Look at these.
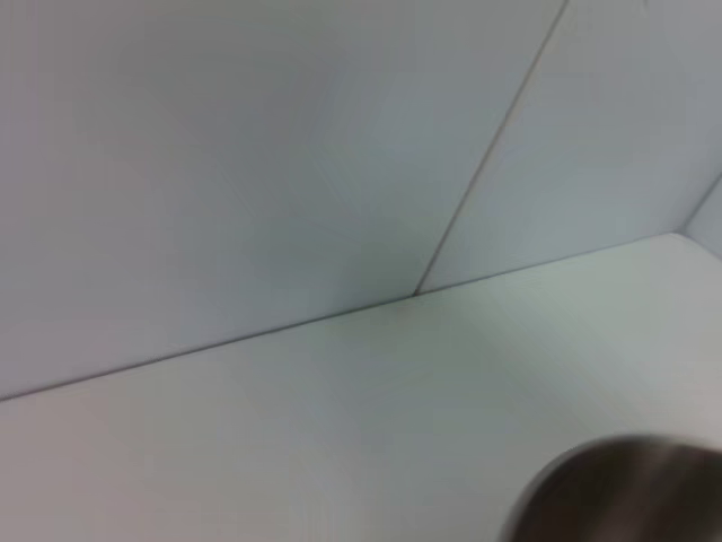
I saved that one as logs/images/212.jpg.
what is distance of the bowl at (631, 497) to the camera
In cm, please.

29.7

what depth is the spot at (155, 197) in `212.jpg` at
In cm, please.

27.8

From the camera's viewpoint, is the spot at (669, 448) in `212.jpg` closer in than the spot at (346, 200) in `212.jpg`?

yes

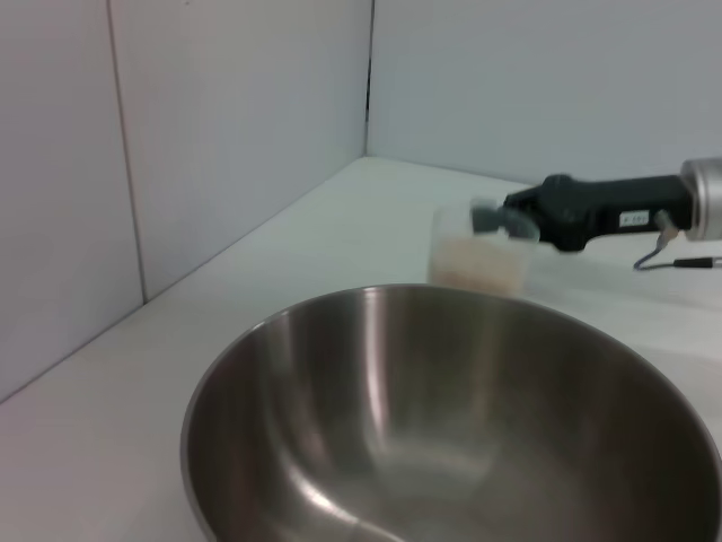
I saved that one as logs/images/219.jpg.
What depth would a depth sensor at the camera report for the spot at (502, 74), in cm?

73.6

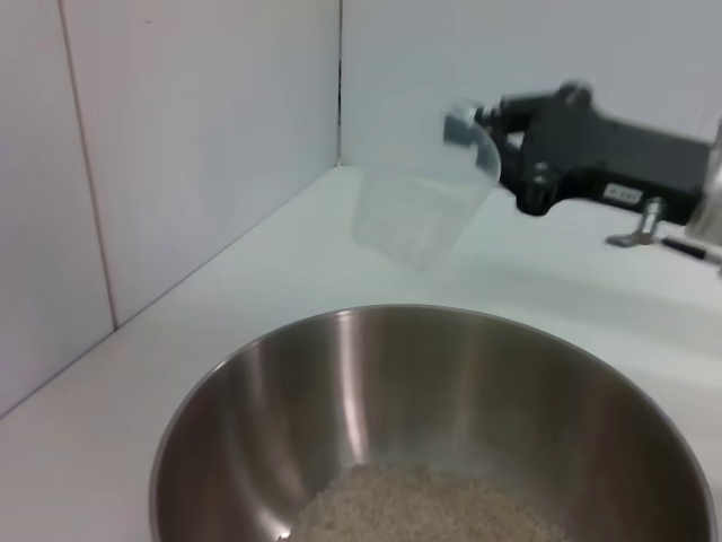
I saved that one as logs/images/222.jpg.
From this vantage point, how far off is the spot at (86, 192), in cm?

45.6

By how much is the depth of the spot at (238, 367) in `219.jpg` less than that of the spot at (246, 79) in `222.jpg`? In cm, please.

26.7

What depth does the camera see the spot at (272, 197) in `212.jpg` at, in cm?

31.7

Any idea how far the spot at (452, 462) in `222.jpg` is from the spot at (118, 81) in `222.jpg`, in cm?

32.5

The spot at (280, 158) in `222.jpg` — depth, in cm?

69.5

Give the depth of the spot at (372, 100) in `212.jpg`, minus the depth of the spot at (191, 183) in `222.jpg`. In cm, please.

-24.8

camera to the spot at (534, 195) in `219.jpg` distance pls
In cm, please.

52.0

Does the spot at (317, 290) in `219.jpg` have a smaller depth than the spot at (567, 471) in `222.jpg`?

no

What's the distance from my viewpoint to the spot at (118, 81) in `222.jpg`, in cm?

46.0

